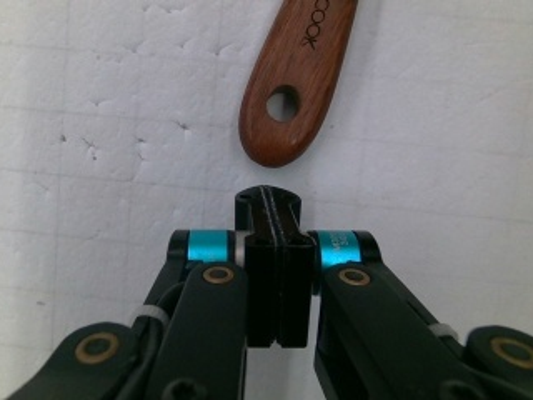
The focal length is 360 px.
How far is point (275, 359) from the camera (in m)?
0.118
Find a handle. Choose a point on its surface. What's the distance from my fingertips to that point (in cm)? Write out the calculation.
Where the fingertips would meet: pixel (260, 224), depth: about 11.4 cm
Handle: pixel (298, 62), depth: about 10.0 cm
Forward = object depth - fingertip depth = 10.0 - 11.4 = -1.4 cm
Right of the fingertips: about 1.0 cm
Down from the fingertips: about -4.6 cm
Straight-line distance = sqrt(forward^2 + right^2 + down^2) = sqrt((-1.4)^2 + 1.0^2 + (-4.6)^2) = 4.9 cm
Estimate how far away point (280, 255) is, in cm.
7.4
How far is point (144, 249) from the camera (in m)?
0.117
